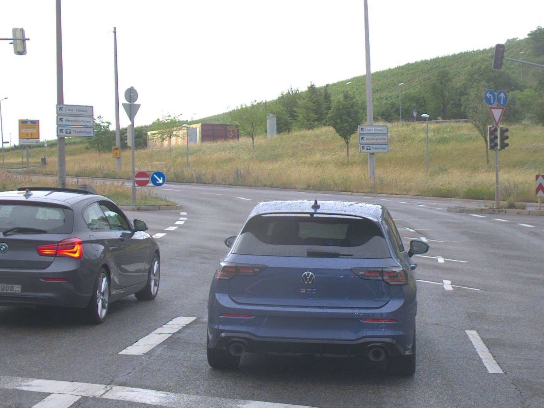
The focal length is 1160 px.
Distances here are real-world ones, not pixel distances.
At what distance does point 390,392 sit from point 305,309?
918 millimetres

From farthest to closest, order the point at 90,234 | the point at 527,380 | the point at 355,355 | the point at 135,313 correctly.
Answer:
the point at 135,313, the point at 90,234, the point at 527,380, the point at 355,355

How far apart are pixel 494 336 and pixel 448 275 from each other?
7188 mm

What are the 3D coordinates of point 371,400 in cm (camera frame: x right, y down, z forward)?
(75, 147, 880)

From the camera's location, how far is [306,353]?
28.9ft

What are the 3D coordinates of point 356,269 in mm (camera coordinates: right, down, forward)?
(655, 498, 8968)

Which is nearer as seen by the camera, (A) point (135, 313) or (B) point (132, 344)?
(B) point (132, 344)

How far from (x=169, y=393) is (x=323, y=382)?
3.84 feet

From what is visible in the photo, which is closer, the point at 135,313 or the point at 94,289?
the point at 94,289

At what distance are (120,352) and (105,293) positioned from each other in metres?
1.60

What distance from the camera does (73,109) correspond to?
5585 cm

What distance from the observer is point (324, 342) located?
8887 millimetres

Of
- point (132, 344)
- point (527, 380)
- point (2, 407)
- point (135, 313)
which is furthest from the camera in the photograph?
point (135, 313)

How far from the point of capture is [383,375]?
909cm

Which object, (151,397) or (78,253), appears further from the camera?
(78,253)

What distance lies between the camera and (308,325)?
8872 mm

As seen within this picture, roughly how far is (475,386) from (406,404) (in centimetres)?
119

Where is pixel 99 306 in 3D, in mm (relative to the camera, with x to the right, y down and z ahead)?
(-1825, 1078, 12387)

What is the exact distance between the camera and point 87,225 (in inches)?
479

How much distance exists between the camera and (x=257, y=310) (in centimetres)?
901

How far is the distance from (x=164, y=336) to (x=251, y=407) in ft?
12.5

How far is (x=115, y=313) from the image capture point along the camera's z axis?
1384 cm

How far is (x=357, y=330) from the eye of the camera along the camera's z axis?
8.86 meters
